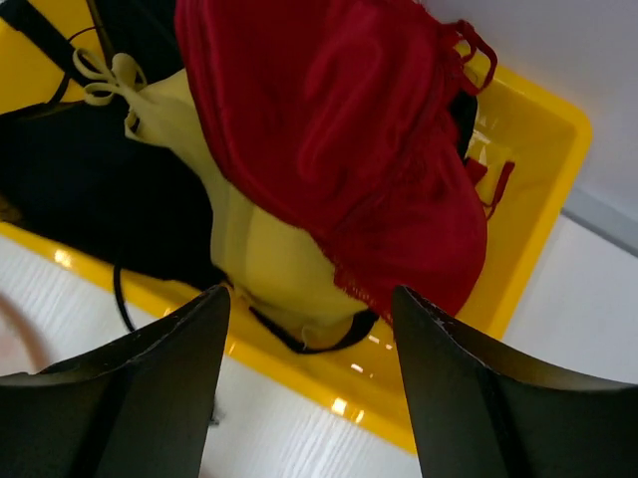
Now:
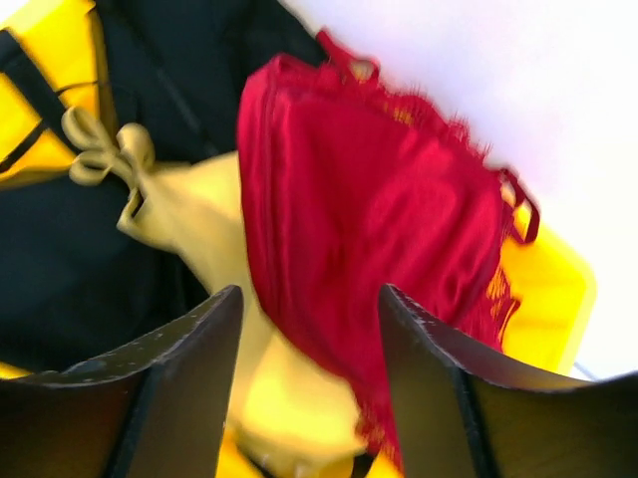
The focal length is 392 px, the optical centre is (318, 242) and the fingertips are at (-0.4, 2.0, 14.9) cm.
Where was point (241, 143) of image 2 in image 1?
[179, 37]
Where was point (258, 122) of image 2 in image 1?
[188, 13]
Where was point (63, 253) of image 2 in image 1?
[89, 160]
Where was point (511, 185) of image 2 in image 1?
[466, 39]
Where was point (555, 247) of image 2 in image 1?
[544, 103]
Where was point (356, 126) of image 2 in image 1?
[277, 1]
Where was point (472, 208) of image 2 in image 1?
[405, 59]
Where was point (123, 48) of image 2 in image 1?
out of view
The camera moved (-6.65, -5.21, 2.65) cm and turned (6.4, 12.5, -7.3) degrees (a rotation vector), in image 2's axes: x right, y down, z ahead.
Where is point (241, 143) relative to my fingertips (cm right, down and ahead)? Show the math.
Match in image 1: (179, 37)
Lens distortion: small
Corrected for the turn = (179, 37) rotated by (-6.4, -12.5, 7.3) degrees = (111, 51)
Disparity in x = 111 - 241 = -130 px
Pixels from centre = 111 - 318 = -207 px
Depth = (focal length * move right - pixels from centre * move ahead) / disparity = (392 * (-6.65) - (-207) * 2.65) / (-130) = (-2606.8 - (-548.55)) / (-130) = -2058.25 / (-130) = 15.8 cm
Right of the camera = (x - centre x) * depth / focal length = (241 - 318) * 15.8 / 392 = -3.1 cm
Down from the camera = (y - centre y) * depth / focal length = (143 - 242) * 15.8 / 392 = -4.0 cm
Offset = (right, down, depth) - fingertips = (-3.1, -4.0, 15.8) - (-0.4, 2.0, 14.9) = (-2.7, -6.0, 0.9) cm
Between the fingers? no
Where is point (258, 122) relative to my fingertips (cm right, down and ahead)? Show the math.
Match in image 1: (188, 13)
Lens distortion: small
Corrected for the turn = (188, 13) rotated by (-6.4, -12.5, 7.3) degrees = (126, 31)
Disparity in x = 126 - 258 = -132 px
Pixels from centre = 126 - 318 = -192 px
Depth = (focal length * move right - pixels from centre * move ahead) / disparity = (392 * (-6.65) - (-192) * 2.65) / (-132) = (-2606.8 - (-508.8)) / (-132) = -2098 / (-132) = 15.9 cm
Right of the camera = (x - centre x) * depth / focal length = (258 - 318) * 15.9 / 392 = -2.4 cm
Down from the camera = (y - centre y) * depth / focal length = (122 - 242) * 15.9 / 392 = -4.9 cm
Offset = (right, down, depth) - fingertips = (-2.4, -4.9, 15.9) - (-0.4, 2.0, 14.9) = (-2.0, -6.9, 1.0) cm
Between the fingers? no
